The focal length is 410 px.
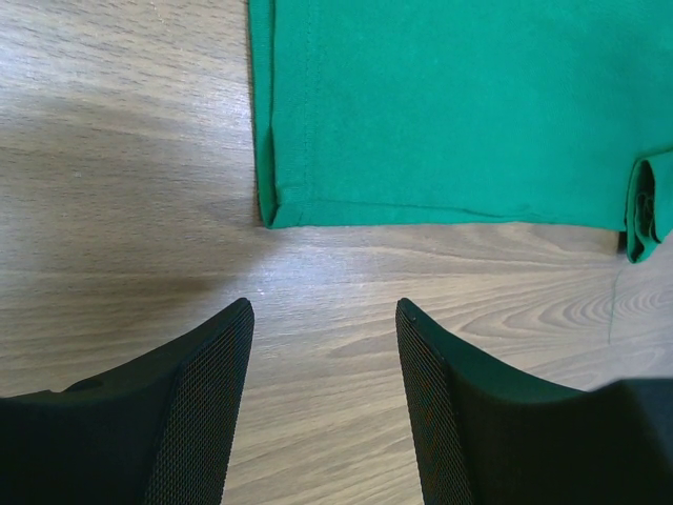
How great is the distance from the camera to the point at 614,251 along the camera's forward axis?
1.199ft

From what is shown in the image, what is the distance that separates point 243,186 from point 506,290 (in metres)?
0.20

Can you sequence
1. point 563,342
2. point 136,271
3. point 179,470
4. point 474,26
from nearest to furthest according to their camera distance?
1. point 179,470
2. point 136,271
3. point 474,26
4. point 563,342

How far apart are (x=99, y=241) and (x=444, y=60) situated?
0.564 feet

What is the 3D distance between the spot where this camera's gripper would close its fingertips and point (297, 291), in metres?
0.04

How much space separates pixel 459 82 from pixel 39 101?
0.587ft

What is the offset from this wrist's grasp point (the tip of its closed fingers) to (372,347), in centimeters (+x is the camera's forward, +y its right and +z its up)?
(7.5, 2.4, -3.2)

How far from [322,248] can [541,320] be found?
0.22 m

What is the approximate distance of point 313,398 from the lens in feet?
0.69

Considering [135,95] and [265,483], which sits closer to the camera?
[135,95]

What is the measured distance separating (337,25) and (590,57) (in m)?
0.20

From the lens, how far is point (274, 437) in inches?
7.98

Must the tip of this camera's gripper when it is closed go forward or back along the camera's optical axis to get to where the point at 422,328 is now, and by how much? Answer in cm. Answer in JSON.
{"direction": "back", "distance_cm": 3.8}

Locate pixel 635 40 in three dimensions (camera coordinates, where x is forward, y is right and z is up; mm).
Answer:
(288, 210, 154)

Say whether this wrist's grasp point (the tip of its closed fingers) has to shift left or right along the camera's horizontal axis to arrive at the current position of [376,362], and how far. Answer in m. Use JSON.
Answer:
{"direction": "right", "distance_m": 0.027}

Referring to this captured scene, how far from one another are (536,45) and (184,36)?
197 millimetres

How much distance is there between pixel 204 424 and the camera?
98mm

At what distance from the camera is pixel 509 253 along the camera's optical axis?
0.900 ft

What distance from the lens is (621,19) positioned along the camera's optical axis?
27.2 centimetres

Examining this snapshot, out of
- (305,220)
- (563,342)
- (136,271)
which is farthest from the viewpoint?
(563,342)

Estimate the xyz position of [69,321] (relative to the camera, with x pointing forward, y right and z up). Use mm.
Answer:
(140, -92, -22)

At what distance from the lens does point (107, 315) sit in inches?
5.74

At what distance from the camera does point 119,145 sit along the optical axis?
134mm

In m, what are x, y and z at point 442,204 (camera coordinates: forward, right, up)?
(0.220, 0.055, 0.029)

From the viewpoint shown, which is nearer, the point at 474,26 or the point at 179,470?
the point at 179,470

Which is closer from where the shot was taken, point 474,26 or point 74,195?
point 74,195

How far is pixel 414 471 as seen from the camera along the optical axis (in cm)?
27.7
